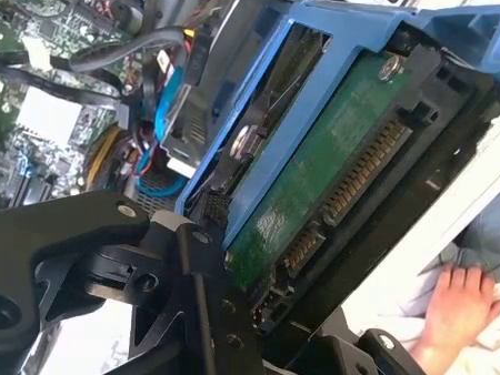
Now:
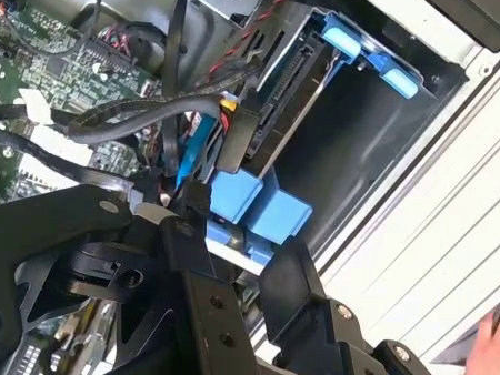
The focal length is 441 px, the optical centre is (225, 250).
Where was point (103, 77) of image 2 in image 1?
[90, 38]
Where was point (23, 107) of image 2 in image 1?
[26, 54]
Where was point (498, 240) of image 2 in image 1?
hidden
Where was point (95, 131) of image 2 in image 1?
[88, 60]
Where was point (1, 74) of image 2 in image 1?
[0, 36]
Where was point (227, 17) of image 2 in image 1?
out of view
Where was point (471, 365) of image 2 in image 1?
[430, 316]
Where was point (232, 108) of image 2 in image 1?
[190, 36]
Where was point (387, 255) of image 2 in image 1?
hidden
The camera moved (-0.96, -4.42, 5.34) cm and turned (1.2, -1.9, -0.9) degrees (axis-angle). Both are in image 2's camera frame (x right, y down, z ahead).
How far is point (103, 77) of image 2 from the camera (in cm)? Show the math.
Match in image 1: (90, 38)
Lens distortion: small
Without the rotation = (90, 38) rotated by (-1.2, 1.9, 0.9) degrees = (110, 49)
Disparity in y = 49 - 77 = -28 px
Pixels from centre = 49 - 250 = -201 px
Depth = (focal length * move down - pixels from centre * move ahead) / disparity = (441 * (-4.42) - (-201) * 5.34) / (-28) = (-1949.22 - (-1073.34)) / (-28) = -875.88 / (-28) = 31.3 cm
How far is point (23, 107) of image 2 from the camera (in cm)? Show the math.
Match in image 1: (26, 54)
Lens distortion: small
Without the rotation = (26, 54) rotated by (-1.2, 1.9, 0.9) degrees = (48, 65)
Disparity in y = 65 - 107 = -42 px
Pixels from centre = 65 - 250 = -185 px
Depth = (focal length * move down - pixels from centre * move ahead) / disparity = (441 * (-4.42) - (-185) * 5.34) / (-42) = (-1949.22 - (-987.9)) / (-42) = -961.32 / (-42) = 22.9 cm
